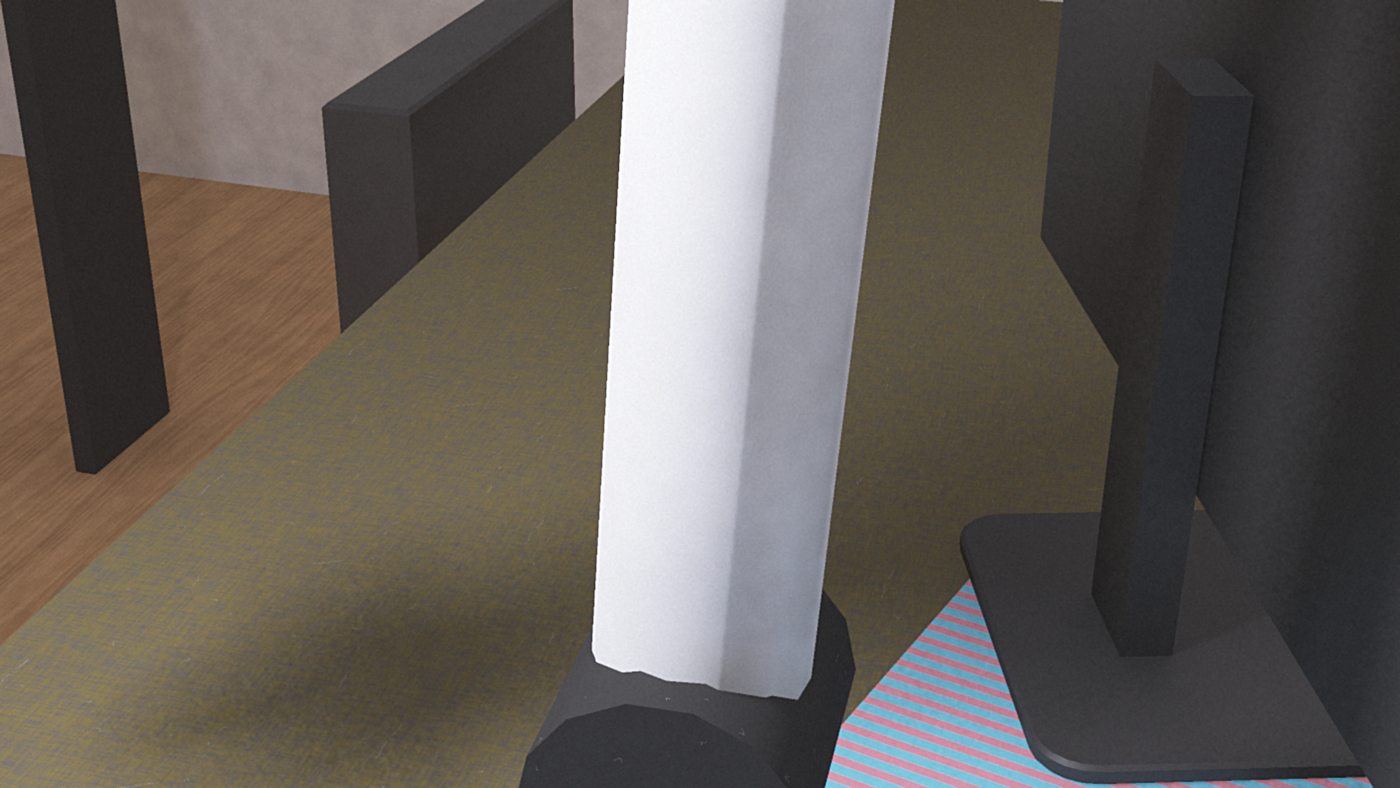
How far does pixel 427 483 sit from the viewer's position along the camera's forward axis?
102.3 centimetres

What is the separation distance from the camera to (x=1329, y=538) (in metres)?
0.67

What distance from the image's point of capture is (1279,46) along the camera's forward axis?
71.3cm

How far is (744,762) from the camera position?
536 millimetres

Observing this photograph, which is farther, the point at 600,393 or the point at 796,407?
the point at 600,393

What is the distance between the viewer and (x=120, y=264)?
9.455ft

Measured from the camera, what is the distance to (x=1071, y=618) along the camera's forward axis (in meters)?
0.88

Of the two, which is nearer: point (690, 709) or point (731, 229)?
point (731, 229)

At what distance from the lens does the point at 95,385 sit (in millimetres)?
2855

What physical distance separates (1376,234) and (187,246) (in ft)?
11.20

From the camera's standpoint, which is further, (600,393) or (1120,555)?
(600,393)

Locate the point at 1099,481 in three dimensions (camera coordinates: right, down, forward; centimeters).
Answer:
(22.5, 4.9, 103.1)

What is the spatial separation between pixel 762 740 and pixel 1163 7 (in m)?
0.47

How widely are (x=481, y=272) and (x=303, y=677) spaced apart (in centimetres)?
50.0

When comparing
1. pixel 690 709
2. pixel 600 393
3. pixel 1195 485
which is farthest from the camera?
pixel 600 393

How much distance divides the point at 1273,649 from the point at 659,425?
18.14 inches

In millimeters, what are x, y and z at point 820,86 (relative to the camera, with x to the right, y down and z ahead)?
(31, -78, 467)

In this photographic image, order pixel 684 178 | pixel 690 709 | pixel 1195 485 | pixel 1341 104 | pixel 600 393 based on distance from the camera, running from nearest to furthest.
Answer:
pixel 684 178 → pixel 690 709 → pixel 1341 104 → pixel 1195 485 → pixel 600 393

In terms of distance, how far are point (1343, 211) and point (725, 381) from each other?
277mm

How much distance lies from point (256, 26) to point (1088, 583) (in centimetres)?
335.6

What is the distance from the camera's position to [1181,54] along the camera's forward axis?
83.4 cm

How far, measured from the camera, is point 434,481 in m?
1.02

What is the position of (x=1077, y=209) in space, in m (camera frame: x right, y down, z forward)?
(0.211, -0.103, 1.022)
